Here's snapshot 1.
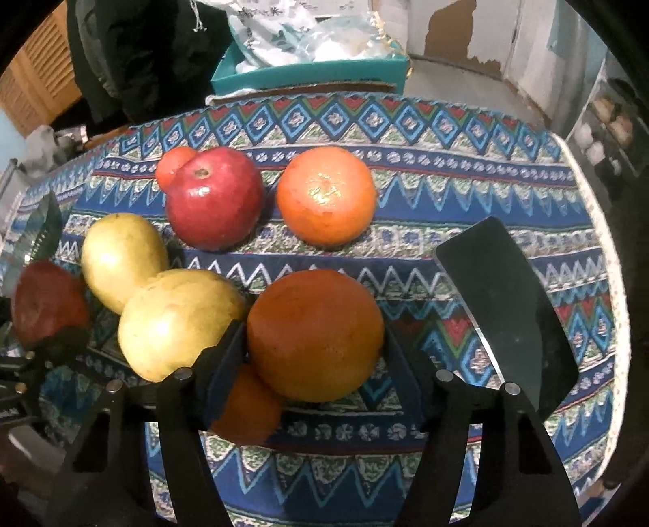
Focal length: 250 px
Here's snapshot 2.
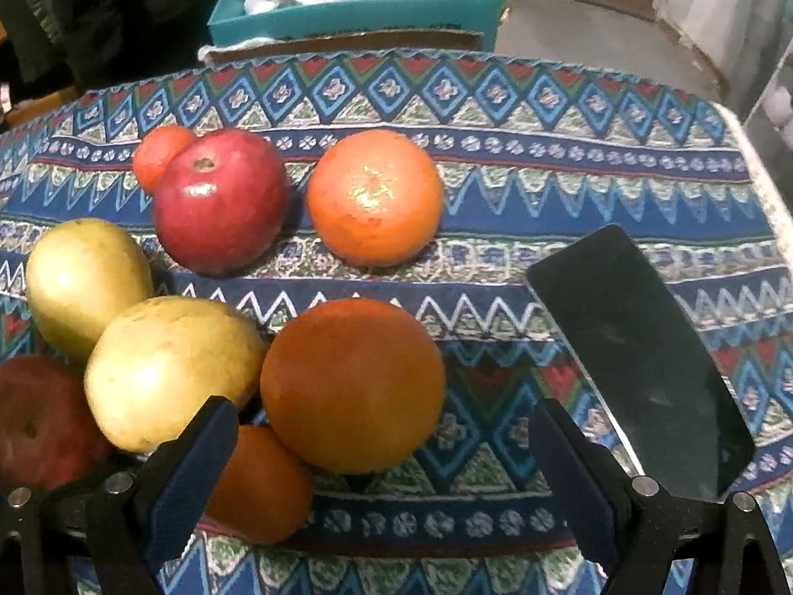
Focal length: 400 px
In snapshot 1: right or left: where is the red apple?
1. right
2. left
2.
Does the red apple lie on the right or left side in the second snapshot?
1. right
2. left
2.
